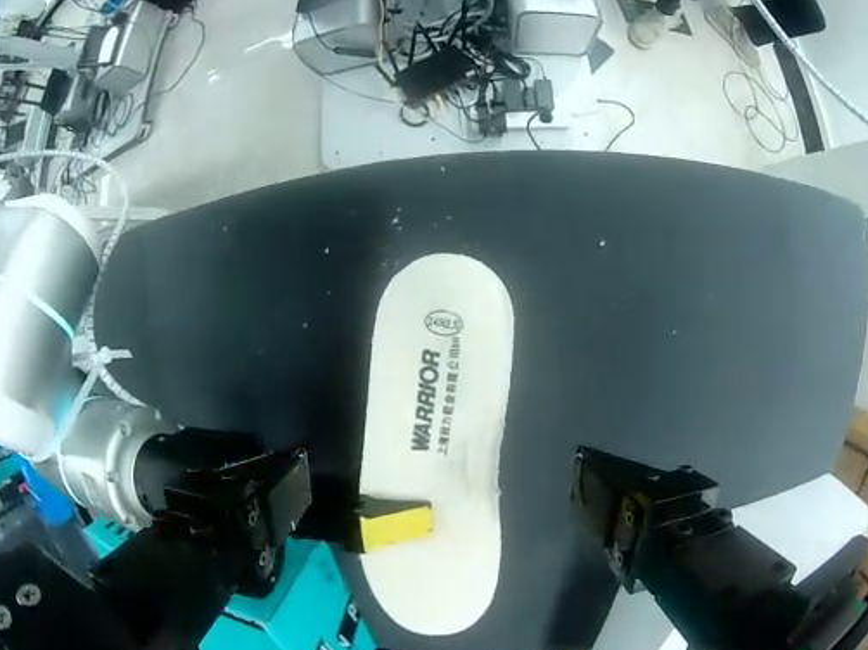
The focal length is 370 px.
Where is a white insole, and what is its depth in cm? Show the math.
Location: (445, 332)
Edges: (366, 440), (499, 448)
Apparent size = sqrt((499 - 366)^2 + (448 - 440)^2) = 133 px
True size: about 6.6 cm
Depth = focal length * true size / apparent size = 370 * 6.6 / 133 = 18.4 cm
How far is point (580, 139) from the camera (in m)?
0.844
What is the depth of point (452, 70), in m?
0.805
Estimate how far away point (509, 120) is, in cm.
80.3
